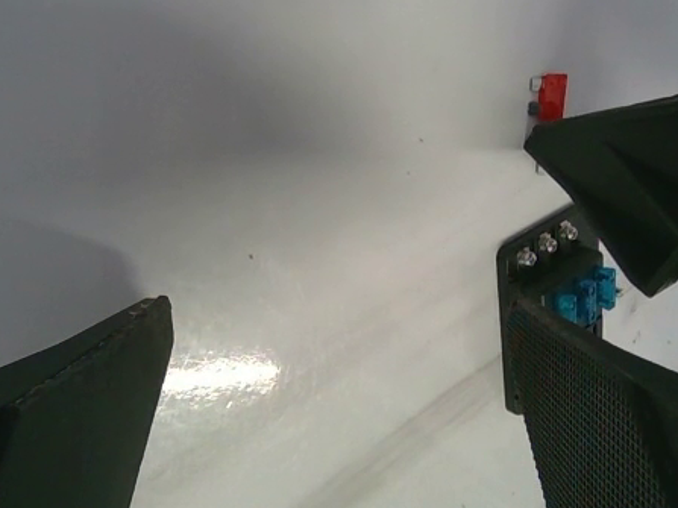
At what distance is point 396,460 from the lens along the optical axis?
237 mm

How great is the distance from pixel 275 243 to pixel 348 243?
0.028m

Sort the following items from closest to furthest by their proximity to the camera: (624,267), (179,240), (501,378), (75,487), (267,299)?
1. (75,487)
2. (179,240)
3. (267,299)
4. (624,267)
5. (501,378)

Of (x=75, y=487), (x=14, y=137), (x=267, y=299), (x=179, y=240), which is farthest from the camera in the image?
(x=267, y=299)

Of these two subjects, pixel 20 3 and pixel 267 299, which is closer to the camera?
pixel 20 3

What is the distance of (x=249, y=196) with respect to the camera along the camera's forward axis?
168 millimetres

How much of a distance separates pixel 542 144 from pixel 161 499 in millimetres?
182

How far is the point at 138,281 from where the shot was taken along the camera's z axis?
15.4cm

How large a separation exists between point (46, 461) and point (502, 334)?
202mm

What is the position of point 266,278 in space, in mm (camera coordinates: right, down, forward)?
(-22, 7, 178)

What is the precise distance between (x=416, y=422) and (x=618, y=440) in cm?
16.0

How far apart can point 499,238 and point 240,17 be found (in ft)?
0.463

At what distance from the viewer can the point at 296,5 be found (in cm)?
16.2

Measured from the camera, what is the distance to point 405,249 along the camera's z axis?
21.2cm

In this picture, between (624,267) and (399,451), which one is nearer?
(624,267)

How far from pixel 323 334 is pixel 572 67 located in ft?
0.510

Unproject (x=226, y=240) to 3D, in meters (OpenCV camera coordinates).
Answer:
(-0.031, -0.004, 0.167)

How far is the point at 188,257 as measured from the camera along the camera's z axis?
16.1 cm

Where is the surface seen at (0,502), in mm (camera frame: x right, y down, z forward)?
(-48, 35, 85)

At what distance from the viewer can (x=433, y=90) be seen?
20.1 centimetres

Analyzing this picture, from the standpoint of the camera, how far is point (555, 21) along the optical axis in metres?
0.232

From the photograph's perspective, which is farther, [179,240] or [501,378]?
[501,378]

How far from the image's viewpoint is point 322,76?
172 mm
